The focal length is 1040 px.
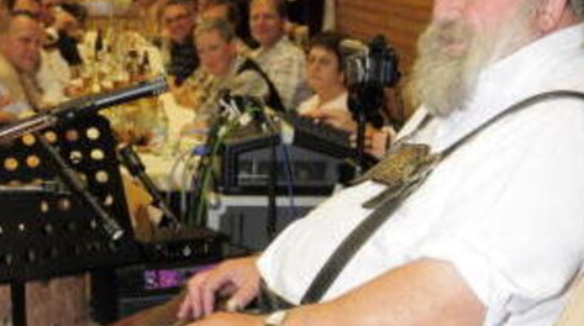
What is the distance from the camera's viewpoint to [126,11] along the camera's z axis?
27.5 feet

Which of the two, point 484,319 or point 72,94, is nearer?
point 484,319

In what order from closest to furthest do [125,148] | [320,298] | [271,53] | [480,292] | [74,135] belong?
[480,292]
[320,298]
[74,135]
[125,148]
[271,53]

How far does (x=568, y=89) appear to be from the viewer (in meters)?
1.71

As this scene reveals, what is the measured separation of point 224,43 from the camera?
556 cm

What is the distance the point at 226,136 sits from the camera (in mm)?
3691

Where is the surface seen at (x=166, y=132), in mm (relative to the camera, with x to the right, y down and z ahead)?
(-561, -135, 4618)

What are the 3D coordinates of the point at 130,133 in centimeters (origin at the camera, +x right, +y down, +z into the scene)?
(-71, -13, 456)

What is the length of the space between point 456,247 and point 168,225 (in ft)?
6.70

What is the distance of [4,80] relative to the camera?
523 cm

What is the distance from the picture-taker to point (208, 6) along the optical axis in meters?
7.63

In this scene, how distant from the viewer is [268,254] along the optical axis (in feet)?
7.16

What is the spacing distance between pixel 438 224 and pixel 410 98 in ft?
1.60

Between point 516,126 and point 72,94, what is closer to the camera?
point 516,126

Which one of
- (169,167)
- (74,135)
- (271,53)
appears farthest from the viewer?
(271,53)

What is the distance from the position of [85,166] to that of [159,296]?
1.96 ft

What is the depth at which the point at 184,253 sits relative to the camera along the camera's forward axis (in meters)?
3.17

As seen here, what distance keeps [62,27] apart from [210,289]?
5.39 metres

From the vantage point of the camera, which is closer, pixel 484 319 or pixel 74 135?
pixel 484 319

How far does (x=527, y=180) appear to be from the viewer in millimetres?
1621

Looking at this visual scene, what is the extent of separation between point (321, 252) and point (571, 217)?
527mm

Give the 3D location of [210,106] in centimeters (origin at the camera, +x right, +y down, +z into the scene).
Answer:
(-39, -27, 493)

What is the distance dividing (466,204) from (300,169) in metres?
1.98
